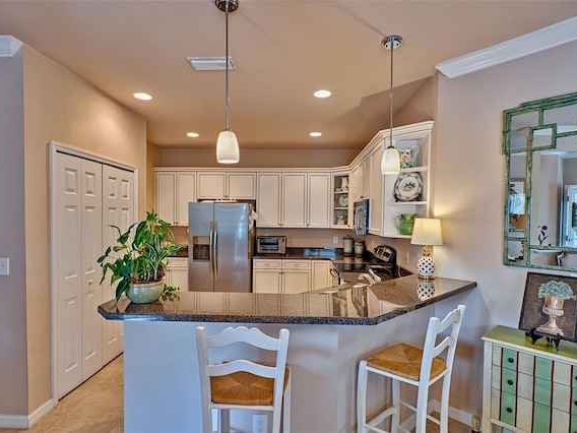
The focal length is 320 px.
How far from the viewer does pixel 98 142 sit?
115 inches

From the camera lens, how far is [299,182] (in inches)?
199

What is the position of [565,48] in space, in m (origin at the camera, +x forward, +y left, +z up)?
(1.89, -1.62, 0.98)

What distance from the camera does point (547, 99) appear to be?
1.95 meters

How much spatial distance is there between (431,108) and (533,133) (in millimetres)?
778

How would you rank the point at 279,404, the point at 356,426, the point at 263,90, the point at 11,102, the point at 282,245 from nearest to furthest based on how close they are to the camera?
the point at 279,404 < the point at 356,426 < the point at 11,102 < the point at 263,90 < the point at 282,245

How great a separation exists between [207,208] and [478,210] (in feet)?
10.7

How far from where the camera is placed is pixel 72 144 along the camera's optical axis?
2.58 m

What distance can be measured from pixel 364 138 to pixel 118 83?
3.13 m

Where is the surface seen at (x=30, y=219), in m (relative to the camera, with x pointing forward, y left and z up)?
(2.20, 1.75, -0.02)

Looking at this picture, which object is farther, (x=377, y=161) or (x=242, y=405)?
(x=377, y=161)

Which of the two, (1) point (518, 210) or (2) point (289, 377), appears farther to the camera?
(1) point (518, 210)

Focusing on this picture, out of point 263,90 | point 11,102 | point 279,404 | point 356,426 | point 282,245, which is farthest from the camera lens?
point 282,245

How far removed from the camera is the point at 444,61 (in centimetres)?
226

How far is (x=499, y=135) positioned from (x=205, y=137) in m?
3.60

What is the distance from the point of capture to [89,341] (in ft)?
9.18

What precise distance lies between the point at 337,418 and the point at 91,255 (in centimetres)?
237

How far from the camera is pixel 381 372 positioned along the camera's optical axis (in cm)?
166

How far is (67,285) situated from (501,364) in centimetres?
303

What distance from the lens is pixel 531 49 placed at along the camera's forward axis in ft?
6.52

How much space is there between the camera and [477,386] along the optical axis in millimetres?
2222

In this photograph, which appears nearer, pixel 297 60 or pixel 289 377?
pixel 289 377

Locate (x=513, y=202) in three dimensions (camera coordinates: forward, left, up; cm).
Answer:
(208, -145, 9)
